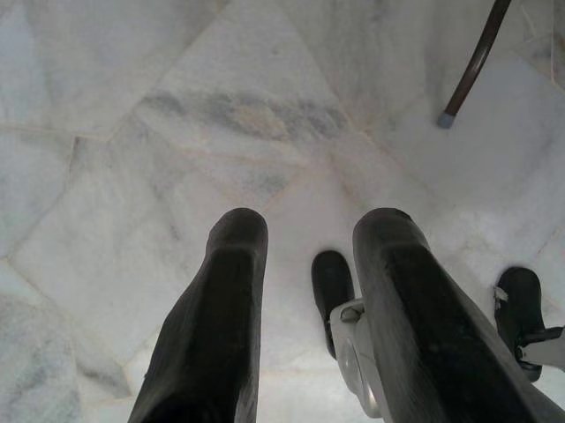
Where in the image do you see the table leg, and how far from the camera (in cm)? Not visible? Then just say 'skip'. column 477, row 62, 52.6 cm
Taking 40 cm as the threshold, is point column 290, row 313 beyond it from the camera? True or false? True.
